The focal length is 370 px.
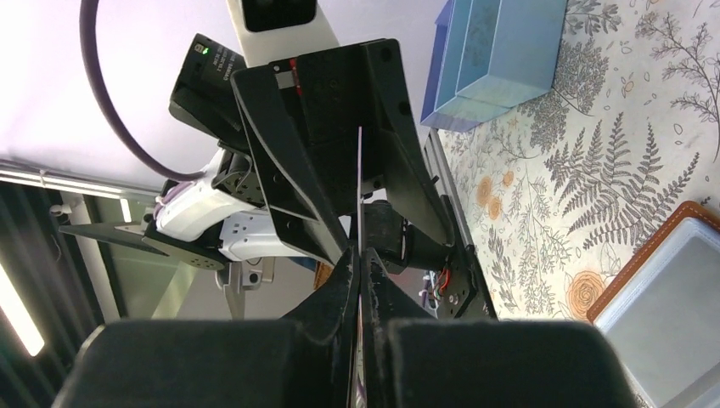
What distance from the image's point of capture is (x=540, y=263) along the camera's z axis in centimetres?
33.6

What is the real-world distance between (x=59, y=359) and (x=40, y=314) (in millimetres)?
548

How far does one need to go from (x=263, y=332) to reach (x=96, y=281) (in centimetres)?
458.9

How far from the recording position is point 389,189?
22.8 centimetres

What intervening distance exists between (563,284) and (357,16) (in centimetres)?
51.6

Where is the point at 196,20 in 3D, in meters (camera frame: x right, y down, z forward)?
(-0.273, -0.306, 0.595)

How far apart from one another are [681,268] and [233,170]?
1.104 ft

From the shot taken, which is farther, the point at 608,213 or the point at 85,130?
the point at 85,130

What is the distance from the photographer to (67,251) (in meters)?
3.233

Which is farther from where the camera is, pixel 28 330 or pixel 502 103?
pixel 28 330

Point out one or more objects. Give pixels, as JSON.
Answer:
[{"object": "card", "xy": [360, 183]}]

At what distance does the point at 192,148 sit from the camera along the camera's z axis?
739 mm

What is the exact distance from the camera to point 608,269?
260mm

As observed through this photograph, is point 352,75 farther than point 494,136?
No

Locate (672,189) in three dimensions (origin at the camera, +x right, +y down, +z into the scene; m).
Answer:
(0.190, -0.012, 0.223)

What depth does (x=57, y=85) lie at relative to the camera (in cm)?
64.4

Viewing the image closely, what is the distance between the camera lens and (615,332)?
231 mm

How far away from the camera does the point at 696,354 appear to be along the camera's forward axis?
7.32 inches
